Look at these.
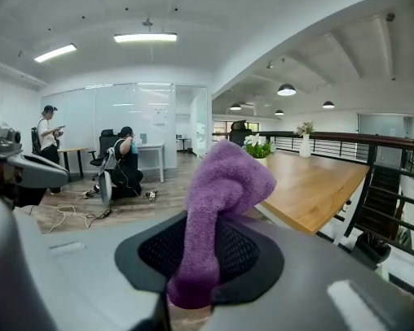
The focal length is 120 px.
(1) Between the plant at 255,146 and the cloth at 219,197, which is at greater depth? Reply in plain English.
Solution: Of the pair the plant at 255,146 and the cloth at 219,197, the one farther out is the plant.
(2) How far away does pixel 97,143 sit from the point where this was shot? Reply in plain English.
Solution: Measured from the camera, pixel 97,143 is 8.5 feet away.
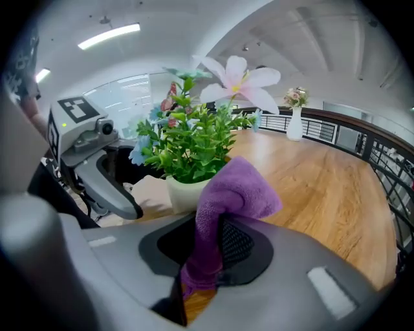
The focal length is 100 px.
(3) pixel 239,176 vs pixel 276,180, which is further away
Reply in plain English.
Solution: In terms of distance to the camera, between pixel 239,176 and pixel 276,180 the larger belongs to pixel 276,180.
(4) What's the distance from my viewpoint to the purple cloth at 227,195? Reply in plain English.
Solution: Measured from the camera, the purple cloth at 227,195 is 0.3 feet away.
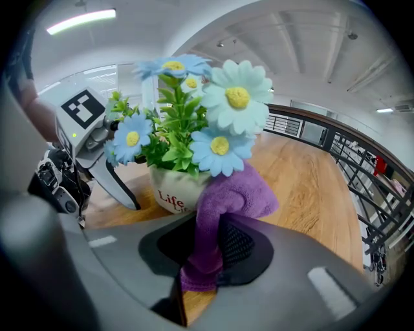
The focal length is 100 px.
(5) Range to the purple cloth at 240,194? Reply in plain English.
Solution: From the look of it, the purple cloth at 240,194 is 0.3 feet from the camera.
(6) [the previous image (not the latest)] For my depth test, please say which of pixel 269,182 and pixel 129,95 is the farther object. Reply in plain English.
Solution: Of pixel 269,182 and pixel 129,95, the one sitting further away is pixel 129,95.
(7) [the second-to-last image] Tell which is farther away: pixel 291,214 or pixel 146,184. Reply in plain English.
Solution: Of pixel 291,214 and pixel 146,184, the one with the larger depth is pixel 146,184.
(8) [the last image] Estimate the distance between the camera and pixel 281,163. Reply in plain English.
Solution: Measured from the camera, pixel 281,163 is 0.9 feet away.
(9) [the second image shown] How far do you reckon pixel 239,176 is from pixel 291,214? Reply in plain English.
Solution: The estimated distance from pixel 291,214 to pixel 239,176 is 0.4 feet.
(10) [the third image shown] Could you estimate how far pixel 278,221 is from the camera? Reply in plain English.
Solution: The estimated depth of pixel 278,221 from the camera is 0.4 feet.
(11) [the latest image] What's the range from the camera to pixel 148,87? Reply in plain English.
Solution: From where the picture was taken, pixel 148,87 is about 7.0 feet away.
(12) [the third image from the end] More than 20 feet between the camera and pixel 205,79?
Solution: No.
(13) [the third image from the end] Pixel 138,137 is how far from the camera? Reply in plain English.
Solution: From the lens, pixel 138,137 is about 9.6 feet away.
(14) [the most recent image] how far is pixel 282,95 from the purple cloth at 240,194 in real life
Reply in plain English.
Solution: Measured in 3D, the distance from the purple cloth at 240,194 to pixel 282,95 is 20.3 feet.
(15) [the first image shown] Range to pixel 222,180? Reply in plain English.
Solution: Relative to the camera, pixel 222,180 sits at a depth of 0.3 feet.
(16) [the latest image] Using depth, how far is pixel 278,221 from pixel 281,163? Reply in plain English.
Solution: The distance separating pixel 278,221 and pixel 281,163 is roughly 0.7 feet.
